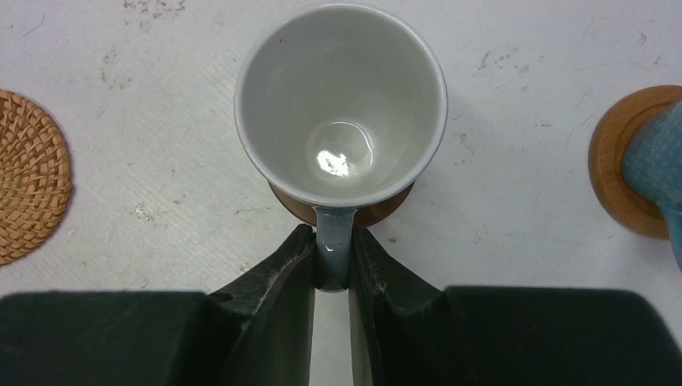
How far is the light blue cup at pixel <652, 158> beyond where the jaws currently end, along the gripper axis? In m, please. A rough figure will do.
Approximately 0.04m.
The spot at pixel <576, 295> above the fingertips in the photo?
No.
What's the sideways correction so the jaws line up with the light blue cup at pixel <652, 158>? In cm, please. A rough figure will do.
Right: 16cm.
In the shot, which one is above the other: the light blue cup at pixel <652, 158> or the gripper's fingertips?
The light blue cup at pixel <652, 158>.
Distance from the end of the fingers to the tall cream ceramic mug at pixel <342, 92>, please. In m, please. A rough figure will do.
Approximately 0.06m.
